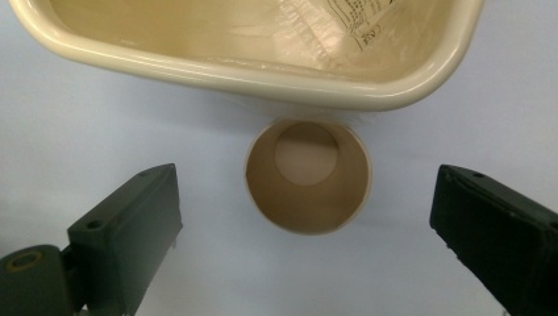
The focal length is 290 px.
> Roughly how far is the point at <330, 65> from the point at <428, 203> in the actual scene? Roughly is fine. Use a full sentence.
Measured point to point, the point at <330, 65> and the point at <428, 203> are 14 centimeters apart.
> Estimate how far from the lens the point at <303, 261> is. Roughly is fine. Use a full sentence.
Measured from the camera, the point at <303, 261> is 26 centimeters away.
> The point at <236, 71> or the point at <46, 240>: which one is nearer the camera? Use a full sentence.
Looking at the point at <236, 71> and the point at <46, 240>, what sits nearer the lens is the point at <236, 71>.
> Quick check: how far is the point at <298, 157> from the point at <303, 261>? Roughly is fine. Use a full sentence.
In the real scene, the point at <298, 157> and the point at <303, 261> are separated by 9 centimeters, point to point.
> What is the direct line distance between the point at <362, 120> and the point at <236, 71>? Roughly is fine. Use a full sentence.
The distance of the point at <362, 120> from the point at <236, 71> is about 16 centimeters.
